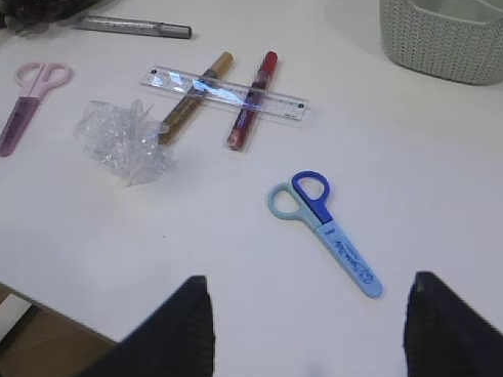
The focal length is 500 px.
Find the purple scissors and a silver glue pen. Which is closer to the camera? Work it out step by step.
Purple scissors: at (36, 88), depth ≈ 49.1 cm
Silver glue pen: at (95, 23), depth ≈ 54.4 cm
Comparison: 49.1 < 54.4
Closer to the camera: purple scissors
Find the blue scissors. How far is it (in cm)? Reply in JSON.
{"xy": [313, 214], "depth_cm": 39.6}
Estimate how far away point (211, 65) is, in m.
0.520
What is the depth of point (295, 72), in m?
0.512
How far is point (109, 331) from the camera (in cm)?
34.5
